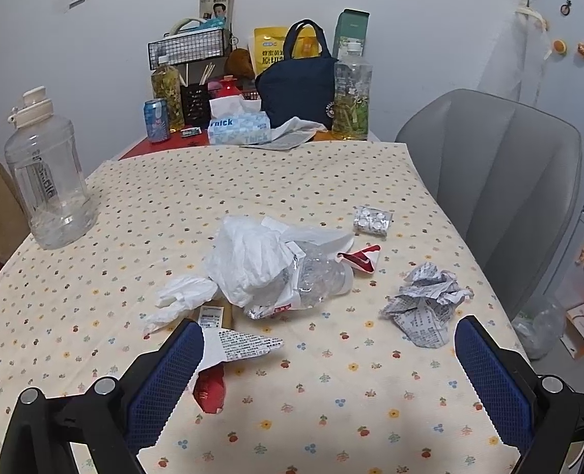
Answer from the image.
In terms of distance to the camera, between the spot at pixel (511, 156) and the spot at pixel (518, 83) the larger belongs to the spot at pixel (518, 83).
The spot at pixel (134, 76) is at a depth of 94.5 cm.
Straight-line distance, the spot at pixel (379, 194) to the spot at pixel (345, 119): 29.4 cm.
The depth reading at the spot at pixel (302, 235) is 34.0 cm.
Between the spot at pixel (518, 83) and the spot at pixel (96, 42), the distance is 166.9 cm.
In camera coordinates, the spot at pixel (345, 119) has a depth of 68.0 cm.
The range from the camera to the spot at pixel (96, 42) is 85.2 cm.
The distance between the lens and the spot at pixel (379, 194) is 46.9 cm.
